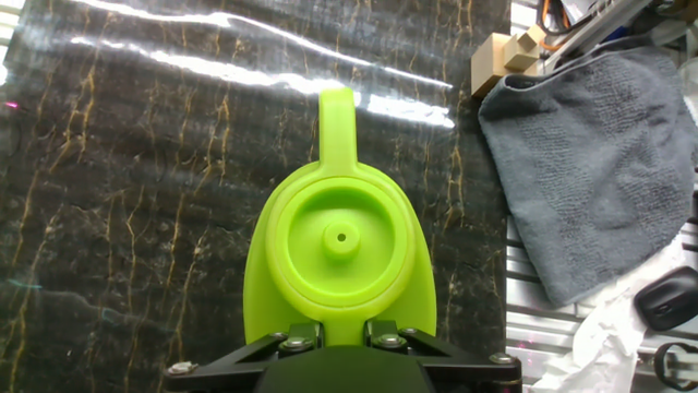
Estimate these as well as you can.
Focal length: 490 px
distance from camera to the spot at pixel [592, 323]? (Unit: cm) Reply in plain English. The spot at pixel [592, 323] lies at roughly 61.5 cm from the camera.
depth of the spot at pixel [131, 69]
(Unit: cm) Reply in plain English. From the lens, the spot at pixel [131, 69] is about 56.7 cm away.
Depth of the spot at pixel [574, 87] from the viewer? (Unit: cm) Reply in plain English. By my estimate, the spot at pixel [574, 87] is 68.1 cm from the camera.
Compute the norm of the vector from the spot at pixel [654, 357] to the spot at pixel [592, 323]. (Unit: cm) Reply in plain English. The spot at pixel [654, 357] and the spot at pixel [592, 323] sit about 7.8 cm from each other.
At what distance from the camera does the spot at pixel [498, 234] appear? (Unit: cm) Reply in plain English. The camera is separated from the spot at pixel [498, 234] by 62.4 cm.
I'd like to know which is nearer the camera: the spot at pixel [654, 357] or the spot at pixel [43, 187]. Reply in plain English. Of the spot at pixel [654, 357] and the spot at pixel [43, 187], the one in front from the camera's view is the spot at pixel [43, 187].
